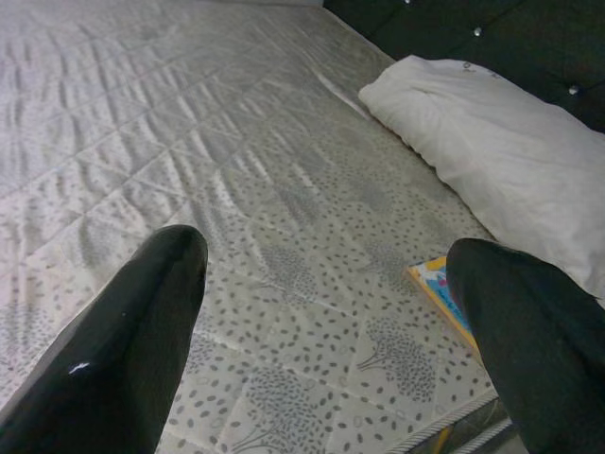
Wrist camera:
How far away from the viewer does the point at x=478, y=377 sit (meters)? approx. 0.466 meters
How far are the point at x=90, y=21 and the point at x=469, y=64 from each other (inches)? approx. 36.1 inches
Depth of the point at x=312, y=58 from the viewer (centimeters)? approx. 109.0 centimeters
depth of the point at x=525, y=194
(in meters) approx. 0.614 meters
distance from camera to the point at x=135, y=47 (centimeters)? approx. 89.7 centimeters
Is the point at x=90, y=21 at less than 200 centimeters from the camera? yes
